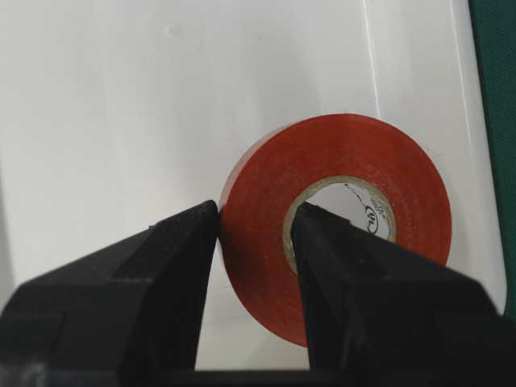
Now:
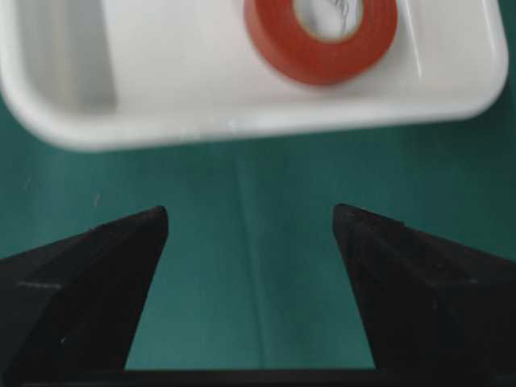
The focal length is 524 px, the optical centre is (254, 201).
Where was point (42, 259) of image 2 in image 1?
on the gripper
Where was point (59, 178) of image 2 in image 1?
out of view
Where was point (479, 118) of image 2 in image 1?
hidden
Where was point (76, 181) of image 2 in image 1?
out of view
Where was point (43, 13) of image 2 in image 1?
out of view
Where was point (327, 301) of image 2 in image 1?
out of view
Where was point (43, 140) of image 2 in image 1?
out of view
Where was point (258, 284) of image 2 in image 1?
out of view
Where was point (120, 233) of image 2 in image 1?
on the gripper
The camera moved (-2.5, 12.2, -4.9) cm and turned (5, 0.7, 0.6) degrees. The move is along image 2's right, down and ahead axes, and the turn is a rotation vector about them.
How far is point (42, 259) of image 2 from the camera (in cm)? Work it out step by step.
In image 1: it moves with the camera, so can't triangulate
Depth ≈ 9.8 cm
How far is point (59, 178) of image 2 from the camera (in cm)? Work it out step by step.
In image 1: out of view, so can't triangulate
Depth ≈ 23.0 cm
